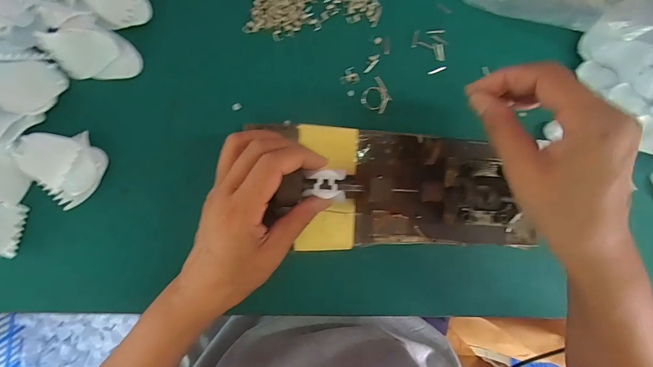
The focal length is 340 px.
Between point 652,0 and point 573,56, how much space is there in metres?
0.09

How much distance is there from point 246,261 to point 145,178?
125mm

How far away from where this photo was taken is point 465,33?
32.1 centimetres

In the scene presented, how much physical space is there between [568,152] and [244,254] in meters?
0.21

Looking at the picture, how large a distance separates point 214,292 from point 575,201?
238 millimetres

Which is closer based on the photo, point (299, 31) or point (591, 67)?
point (299, 31)

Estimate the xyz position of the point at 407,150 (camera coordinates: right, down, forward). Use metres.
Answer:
(0.074, -0.030, 0.312)

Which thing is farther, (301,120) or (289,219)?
(301,120)

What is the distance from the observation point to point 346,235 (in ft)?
0.99

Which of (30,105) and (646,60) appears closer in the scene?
(30,105)

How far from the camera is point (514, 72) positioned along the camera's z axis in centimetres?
21.9

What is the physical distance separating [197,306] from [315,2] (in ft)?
0.88

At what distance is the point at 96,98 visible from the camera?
277 millimetres

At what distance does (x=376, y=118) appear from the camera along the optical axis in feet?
1.04

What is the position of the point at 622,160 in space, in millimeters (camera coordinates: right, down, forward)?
(162, -13, 188)

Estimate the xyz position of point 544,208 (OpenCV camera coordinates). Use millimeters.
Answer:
(137, 16, 215)

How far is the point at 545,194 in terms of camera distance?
21.1 centimetres

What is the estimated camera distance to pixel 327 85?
0.31m

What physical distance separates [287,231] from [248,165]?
0.06 metres

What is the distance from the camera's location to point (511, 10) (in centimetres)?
32.1

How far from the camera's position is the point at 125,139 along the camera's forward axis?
0.921 feet
